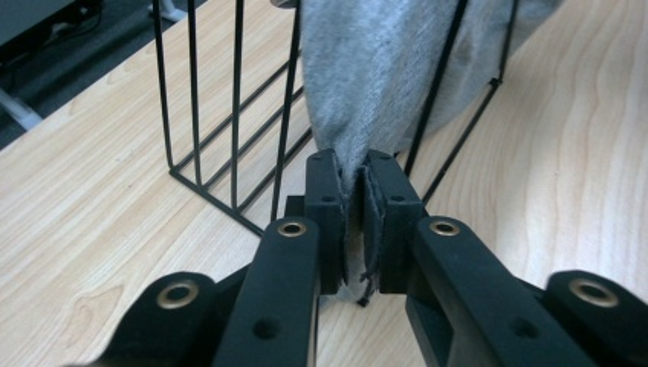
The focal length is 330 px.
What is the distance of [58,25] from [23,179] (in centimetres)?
189.5

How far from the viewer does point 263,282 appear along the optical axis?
0.060 metres

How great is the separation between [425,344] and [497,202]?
151 millimetres

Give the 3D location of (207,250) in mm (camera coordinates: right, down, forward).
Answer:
(-70, 40, 199)

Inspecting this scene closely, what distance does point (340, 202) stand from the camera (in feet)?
0.276

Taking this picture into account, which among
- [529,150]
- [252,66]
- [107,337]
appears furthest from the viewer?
[252,66]

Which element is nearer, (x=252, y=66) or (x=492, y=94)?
(x=492, y=94)

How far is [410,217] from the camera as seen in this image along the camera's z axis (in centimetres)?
8.2

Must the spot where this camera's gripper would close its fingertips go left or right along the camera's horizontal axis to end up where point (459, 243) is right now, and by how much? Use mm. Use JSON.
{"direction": "right", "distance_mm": 18}

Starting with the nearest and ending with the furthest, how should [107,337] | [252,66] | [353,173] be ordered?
[353,173]
[107,337]
[252,66]

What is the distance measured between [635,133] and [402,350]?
20.4 cm

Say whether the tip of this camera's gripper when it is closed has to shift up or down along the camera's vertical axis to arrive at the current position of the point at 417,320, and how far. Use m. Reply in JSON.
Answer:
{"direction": "down", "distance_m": 0.029}

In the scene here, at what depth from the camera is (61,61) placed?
1475mm

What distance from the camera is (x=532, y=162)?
0.209 m

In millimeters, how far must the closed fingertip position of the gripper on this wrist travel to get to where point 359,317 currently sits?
90

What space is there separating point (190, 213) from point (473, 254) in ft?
0.619

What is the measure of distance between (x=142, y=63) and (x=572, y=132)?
358 mm

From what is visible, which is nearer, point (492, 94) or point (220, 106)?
point (492, 94)

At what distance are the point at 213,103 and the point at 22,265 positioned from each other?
0.166 m

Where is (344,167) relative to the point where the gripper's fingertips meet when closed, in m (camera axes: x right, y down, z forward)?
(-0.003, -0.008, 0.003)

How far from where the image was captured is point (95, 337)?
17.8 centimetres

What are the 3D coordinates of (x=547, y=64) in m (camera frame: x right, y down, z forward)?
(0.172, -0.091, 0.253)

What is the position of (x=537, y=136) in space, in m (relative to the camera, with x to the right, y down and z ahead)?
(0.141, -0.031, 0.218)

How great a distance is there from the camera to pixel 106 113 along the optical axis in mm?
277

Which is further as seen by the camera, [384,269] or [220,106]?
[220,106]

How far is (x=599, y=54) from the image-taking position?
0.253 metres

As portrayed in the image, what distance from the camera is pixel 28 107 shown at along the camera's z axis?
1.272 m
